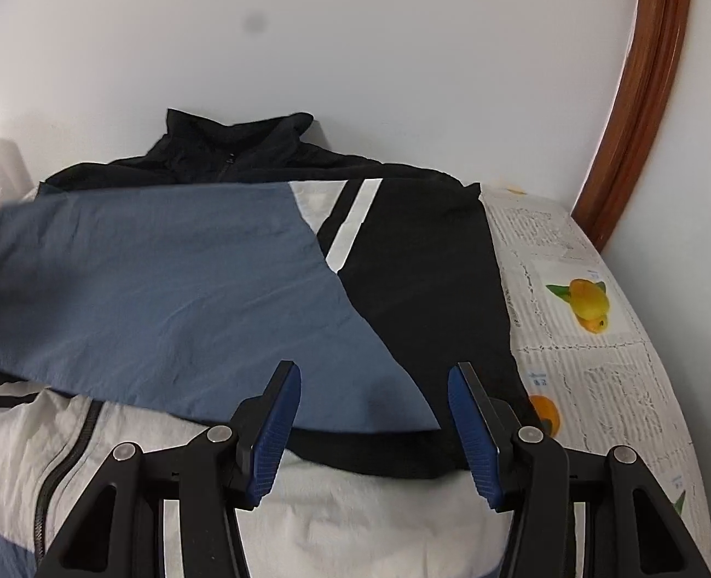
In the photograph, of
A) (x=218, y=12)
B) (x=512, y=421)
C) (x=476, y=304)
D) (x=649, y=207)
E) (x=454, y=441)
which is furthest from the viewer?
(x=649, y=207)

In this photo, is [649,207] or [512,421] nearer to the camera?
[512,421]

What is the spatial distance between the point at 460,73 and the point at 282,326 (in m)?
0.36

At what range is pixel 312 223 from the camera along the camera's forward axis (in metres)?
0.31

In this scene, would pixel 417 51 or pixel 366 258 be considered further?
pixel 417 51

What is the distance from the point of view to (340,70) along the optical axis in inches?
13.47

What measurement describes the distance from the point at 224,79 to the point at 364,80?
0.18 m

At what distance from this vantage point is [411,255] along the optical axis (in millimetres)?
297

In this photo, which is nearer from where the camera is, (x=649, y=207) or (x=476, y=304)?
(x=476, y=304)

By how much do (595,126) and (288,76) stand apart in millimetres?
435

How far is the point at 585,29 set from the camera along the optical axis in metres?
0.26

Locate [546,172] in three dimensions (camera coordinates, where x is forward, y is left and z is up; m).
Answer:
(0.424, -0.284, 0.174)

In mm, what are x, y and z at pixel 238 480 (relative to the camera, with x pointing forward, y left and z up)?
(65, 27, -44)

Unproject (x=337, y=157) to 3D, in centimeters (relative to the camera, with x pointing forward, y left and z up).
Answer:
(38.9, 2.3, 16.0)

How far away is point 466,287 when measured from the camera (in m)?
0.26

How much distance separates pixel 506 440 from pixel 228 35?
0.46 meters

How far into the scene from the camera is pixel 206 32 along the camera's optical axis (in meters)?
0.29

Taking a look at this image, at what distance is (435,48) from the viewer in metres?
0.32

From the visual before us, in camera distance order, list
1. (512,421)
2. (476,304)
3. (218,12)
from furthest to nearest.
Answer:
1. (218,12)
2. (476,304)
3. (512,421)

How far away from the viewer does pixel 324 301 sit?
239 mm

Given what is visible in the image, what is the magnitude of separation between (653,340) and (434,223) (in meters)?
0.35

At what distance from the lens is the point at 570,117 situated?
1.173ft

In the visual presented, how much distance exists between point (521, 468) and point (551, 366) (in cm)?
20.5
